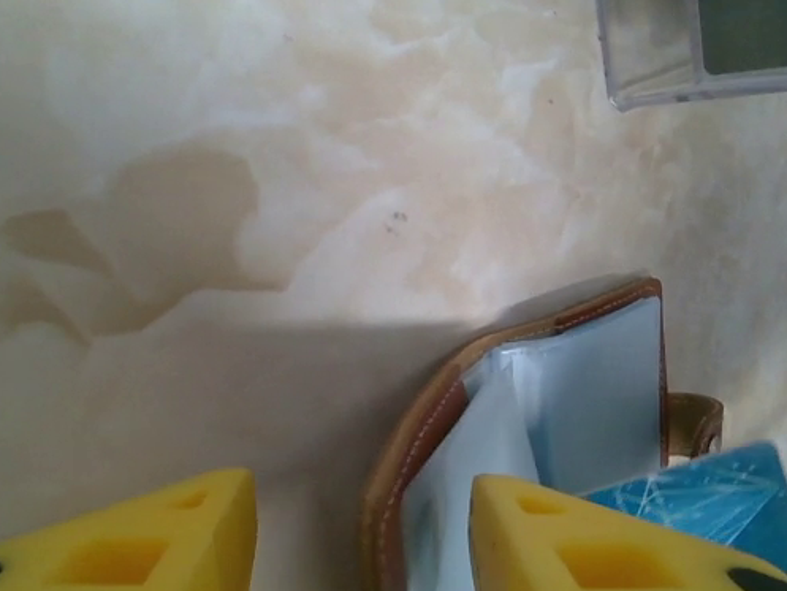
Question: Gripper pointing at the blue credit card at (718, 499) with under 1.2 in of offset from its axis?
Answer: no

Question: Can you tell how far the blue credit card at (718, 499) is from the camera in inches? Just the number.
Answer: 5

